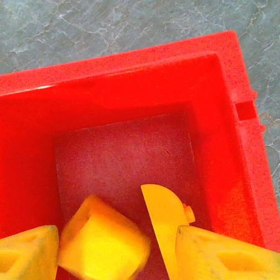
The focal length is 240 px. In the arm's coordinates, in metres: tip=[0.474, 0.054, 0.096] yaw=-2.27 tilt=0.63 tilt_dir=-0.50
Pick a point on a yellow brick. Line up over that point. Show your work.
Yellow brick: at (102, 244)
Going straight down, the gripper lands at: (126, 225)
Offset right in the picture ≈ -0.010 m
Offset up in the picture ≈ -0.007 m
Picture right, in the arm's axes = (cos(yaw), sin(yaw)) = (cos(-2.27), sin(-2.27)) = (-0.644, -0.765)
Picture up, in the arm's axes = (-sin(yaw), cos(yaw)) = (0.765, -0.644)
Move = offset right × picture right + offset up × picture up = -0.010 × (-0.644, -0.765) + (-0.007) × (0.765, -0.644) = (0.001, 0.012) m
New position = tip + move = (0.474, 0.054) + (0.001, 0.012) = (0.475, 0.066) m
Length of the move = √(0.001² + 0.012²) = 0.012 m
Lined up already (within 0.02 m)? 0.012 < 0.02, so yes
